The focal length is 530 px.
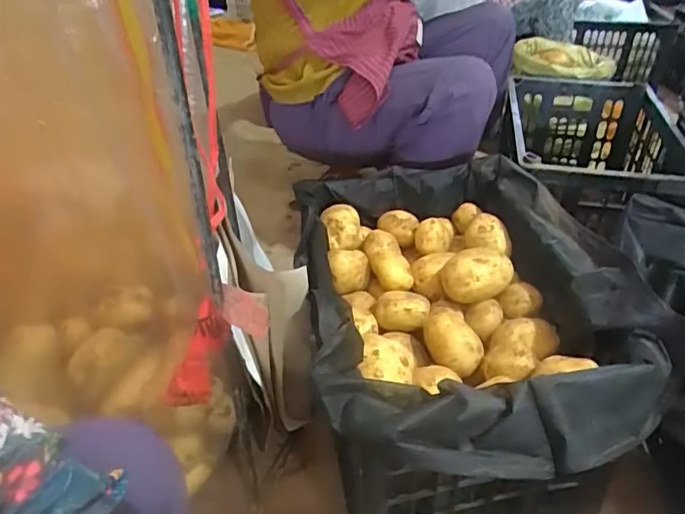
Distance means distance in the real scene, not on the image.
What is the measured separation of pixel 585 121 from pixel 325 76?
700mm

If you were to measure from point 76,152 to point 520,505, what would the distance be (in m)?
0.775

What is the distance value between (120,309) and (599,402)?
60.4 cm

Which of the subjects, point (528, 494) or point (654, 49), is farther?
point (654, 49)

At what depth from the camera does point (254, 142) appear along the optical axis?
57.31 inches

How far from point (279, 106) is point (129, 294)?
1.590ft

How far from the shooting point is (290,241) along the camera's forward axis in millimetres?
1162

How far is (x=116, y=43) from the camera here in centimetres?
48.8

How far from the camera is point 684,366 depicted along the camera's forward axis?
23.94 inches

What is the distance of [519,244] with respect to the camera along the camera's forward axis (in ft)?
3.161

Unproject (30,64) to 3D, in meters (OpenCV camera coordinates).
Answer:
(-0.344, -0.213, 0.624)

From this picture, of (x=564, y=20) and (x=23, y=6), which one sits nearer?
(x=23, y=6)

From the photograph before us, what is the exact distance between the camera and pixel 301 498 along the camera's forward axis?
73.3 cm

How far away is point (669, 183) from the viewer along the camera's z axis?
850 mm

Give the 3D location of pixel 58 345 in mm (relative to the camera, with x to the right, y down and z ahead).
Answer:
(-344, 108, 685)

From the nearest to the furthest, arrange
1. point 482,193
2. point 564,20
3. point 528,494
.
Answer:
point 528,494
point 482,193
point 564,20

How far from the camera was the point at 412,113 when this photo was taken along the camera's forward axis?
0.837 m

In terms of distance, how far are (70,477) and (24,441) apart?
30 mm

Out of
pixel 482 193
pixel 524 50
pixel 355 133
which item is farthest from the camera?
pixel 524 50

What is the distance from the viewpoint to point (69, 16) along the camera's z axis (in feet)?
1.604

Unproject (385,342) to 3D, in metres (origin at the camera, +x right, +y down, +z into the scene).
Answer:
(0.050, 0.097, 0.611)

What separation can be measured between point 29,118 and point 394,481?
0.662m

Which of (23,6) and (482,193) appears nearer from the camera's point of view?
(23,6)
